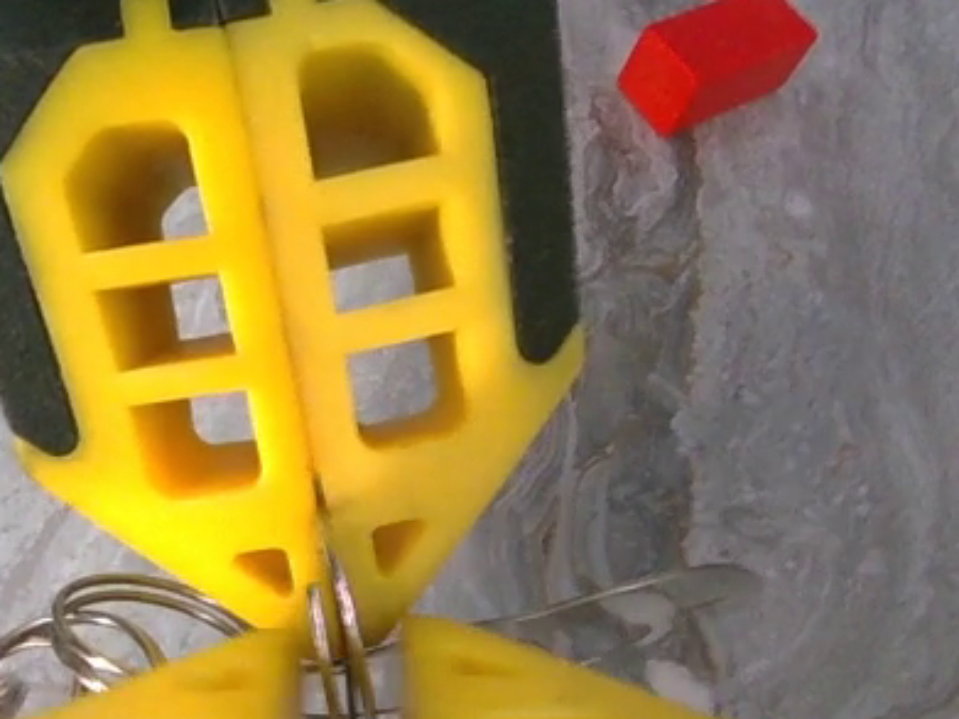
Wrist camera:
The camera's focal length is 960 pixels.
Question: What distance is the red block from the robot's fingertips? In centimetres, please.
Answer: 29.5

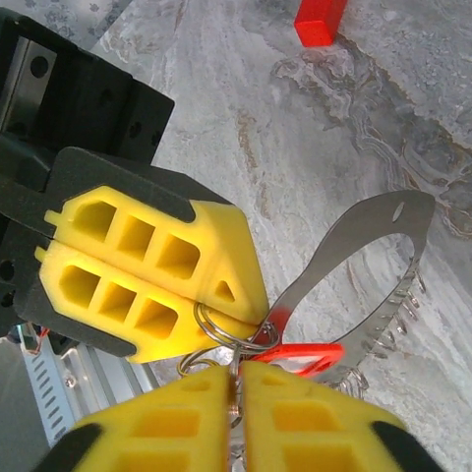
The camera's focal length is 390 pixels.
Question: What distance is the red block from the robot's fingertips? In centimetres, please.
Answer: 33.1

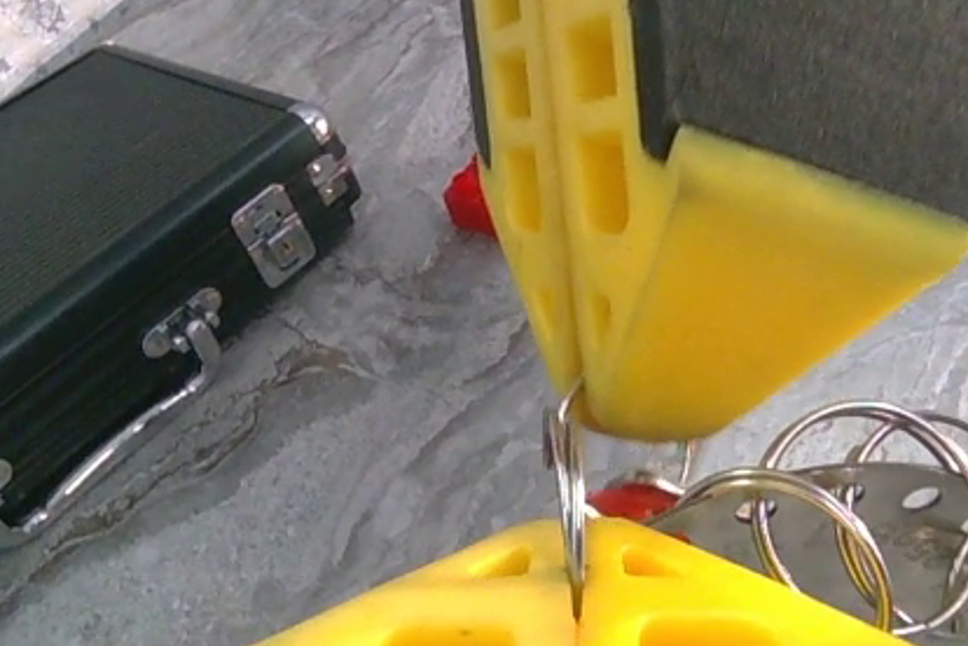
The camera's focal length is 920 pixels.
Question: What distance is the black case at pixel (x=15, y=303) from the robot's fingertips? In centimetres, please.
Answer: 31.3

